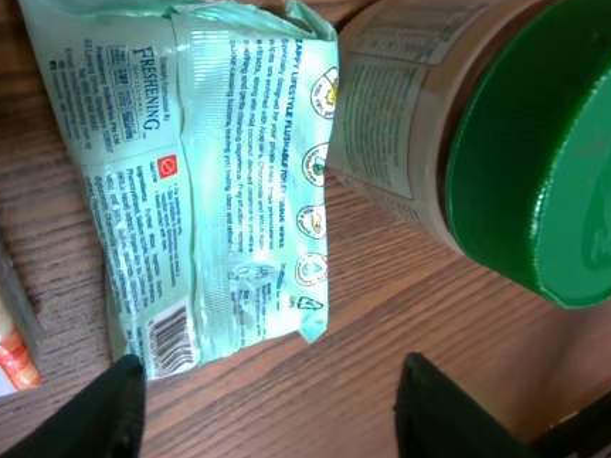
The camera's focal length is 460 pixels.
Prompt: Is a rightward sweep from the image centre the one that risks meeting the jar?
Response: yes

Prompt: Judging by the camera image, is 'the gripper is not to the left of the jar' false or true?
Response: false

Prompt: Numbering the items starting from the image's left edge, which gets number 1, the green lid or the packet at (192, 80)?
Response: the packet

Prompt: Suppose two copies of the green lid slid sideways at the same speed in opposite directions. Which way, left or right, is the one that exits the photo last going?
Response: left

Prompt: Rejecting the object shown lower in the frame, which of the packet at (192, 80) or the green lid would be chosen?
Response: the packet

